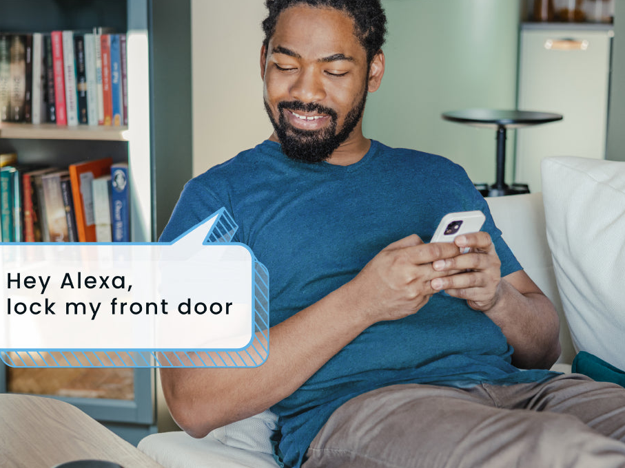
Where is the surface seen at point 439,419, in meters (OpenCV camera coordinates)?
(0.16, 0.23, 1.15)

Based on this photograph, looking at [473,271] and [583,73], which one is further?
[583,73]

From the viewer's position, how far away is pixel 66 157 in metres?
2.50

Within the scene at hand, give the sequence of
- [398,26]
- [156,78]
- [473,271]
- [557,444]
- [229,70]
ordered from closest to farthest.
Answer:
[557,444], [473,271], [156,78], [229,70], [398,26]

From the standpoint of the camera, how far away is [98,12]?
7.94 feet

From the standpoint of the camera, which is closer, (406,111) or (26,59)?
(26,59)

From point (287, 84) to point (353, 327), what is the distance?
0.45 m

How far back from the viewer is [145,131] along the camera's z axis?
7.72 feet

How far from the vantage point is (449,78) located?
444 centimetres

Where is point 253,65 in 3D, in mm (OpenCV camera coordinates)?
(-201, -570, 3120)

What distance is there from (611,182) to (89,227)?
145 cm

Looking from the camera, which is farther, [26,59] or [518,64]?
[518,64]

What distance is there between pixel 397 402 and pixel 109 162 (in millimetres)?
1474

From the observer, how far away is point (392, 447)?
1.14 metres

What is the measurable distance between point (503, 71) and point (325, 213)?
3756 mm

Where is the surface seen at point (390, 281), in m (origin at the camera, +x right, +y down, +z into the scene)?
(0.11, 0.06, 1.25)

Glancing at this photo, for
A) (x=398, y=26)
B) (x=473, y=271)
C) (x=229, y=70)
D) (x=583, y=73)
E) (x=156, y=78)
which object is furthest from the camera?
(x=583, y=73)

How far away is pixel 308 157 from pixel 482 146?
3.48 meters

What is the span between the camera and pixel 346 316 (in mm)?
1269

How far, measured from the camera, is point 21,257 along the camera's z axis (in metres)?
2.63

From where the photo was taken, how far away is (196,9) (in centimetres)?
270

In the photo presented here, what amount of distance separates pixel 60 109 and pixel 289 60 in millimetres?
1163

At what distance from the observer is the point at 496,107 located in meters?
4.92
